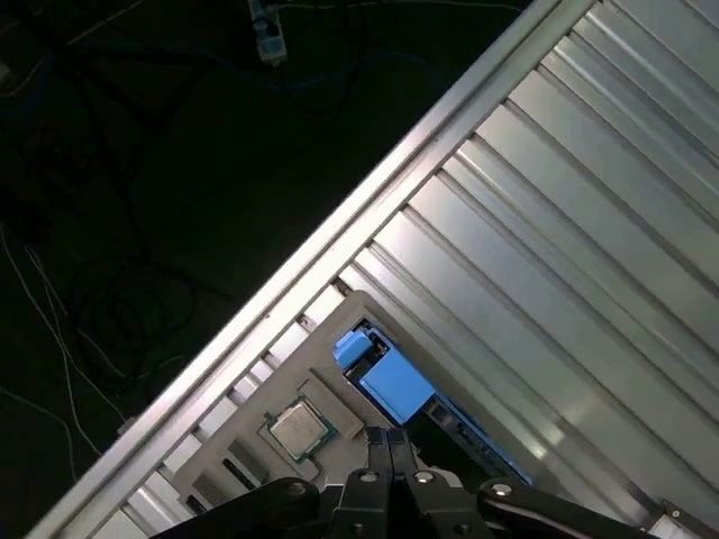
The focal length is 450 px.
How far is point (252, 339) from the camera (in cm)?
34.8
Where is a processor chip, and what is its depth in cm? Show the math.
Pixel: (300, 431)
Opposite edges: (283, 411), (315, 447)
Size in pixels = sqrt((315 - 283)**2 + (447 - 411)**2) = 48 px
True size ~ 3.5 cm
Distance = focal length * true size / size in pixels = 450 * 3.5 / 48 = 32.8 cm
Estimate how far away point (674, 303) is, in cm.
34.6
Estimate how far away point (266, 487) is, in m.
0.105
